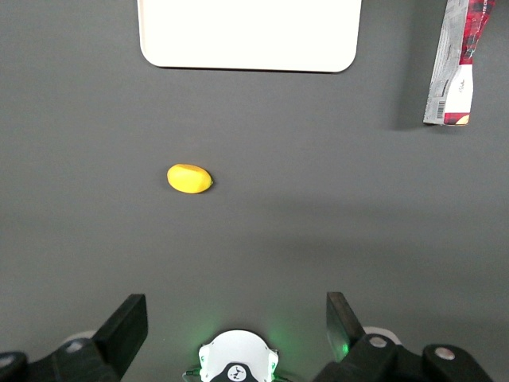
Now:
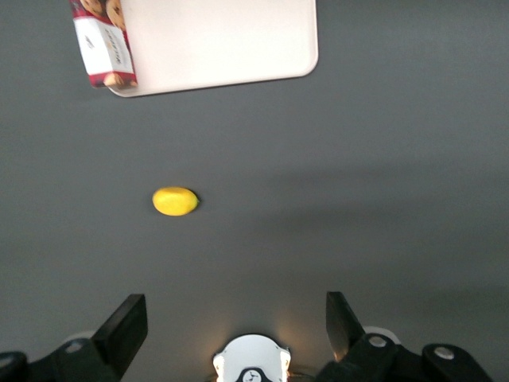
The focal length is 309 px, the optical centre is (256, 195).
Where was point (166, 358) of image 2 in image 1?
[151, 342]
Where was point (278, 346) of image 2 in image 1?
[267, 347]
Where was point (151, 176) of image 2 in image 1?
[170, 149]
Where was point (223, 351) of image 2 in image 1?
[210, 343]
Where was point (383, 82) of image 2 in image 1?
[416, 90]
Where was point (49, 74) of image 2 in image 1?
[90, 34]
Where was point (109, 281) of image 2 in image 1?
[108, 250]
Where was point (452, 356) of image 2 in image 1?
on the gripper
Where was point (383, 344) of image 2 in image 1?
on the gripper
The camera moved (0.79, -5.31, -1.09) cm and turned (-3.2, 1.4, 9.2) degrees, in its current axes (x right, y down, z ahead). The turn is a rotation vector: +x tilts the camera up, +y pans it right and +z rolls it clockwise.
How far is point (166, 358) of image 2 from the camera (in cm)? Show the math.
Match in image 1: (151, 342)
Lens distortion: small
Without the rotation = (151, 342) rotated by (3.2, -1.4, -9.2) degrees = (169, 337)
Parallax in y = 337 − 358 = -21 px
Pixels from centre = 337 − 195 = 142 px
Depth = (focal length × move down − pixels from centre × move ahead) / parallax = (309 × (-5.31) − 142 × (-1.09)) / (-21) = (-1640.79 − (-154.78)) / (-21) = -1486.01 / (-21) = 70.8 cm
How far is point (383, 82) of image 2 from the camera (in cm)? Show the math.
Match in image 1: (416, 90)
Lens distortion: small
Without the rotation = (416, 90) rotated by (3.2, -1.4, -9.2) degrees = (390, 48)
Parallax in y = 48 − 82 = -34 px
Pixels from centre = 48 − 195 = -147 px
Depth = (focal length × move down − pixels from centre × move ahead) / parallax = (309 × (-5.31) − (-147) × (-1.09)) / (-34) = (-1640.79 − 160.23) / (-34) = -1801.02 / (-34) = 53.0 cm
